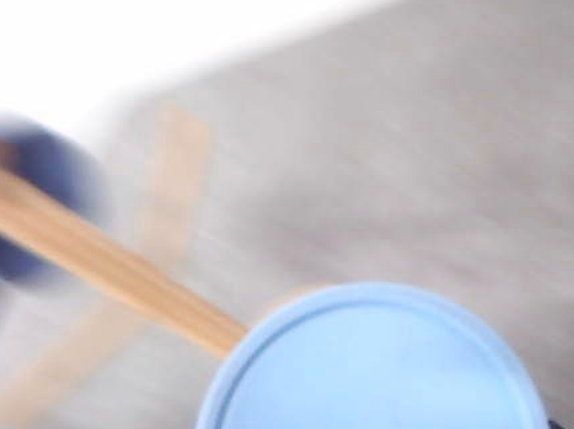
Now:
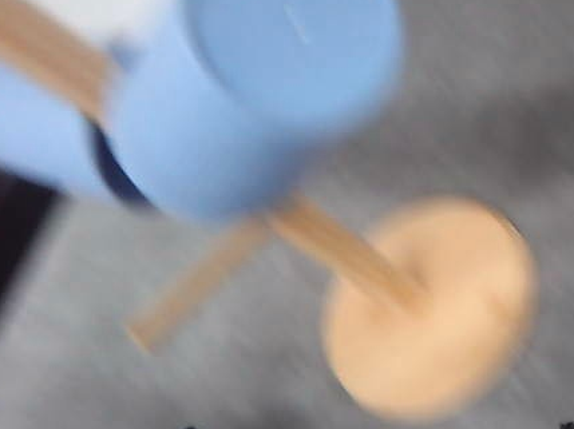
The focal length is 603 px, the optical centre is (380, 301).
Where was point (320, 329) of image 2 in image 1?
hidden
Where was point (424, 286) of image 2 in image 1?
hidden
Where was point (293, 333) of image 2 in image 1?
hidden
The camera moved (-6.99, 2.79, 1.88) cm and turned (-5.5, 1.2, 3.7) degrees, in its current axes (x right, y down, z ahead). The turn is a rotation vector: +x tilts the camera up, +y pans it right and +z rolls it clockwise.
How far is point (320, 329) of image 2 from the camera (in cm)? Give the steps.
Same point in image 1: hidden, so can't triangulate
Depth by eye: about 44.5 cm
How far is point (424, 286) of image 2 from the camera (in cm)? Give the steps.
Same point in image 1: hidden, so can't triangulate
Depth by eye: about 38.0 cm
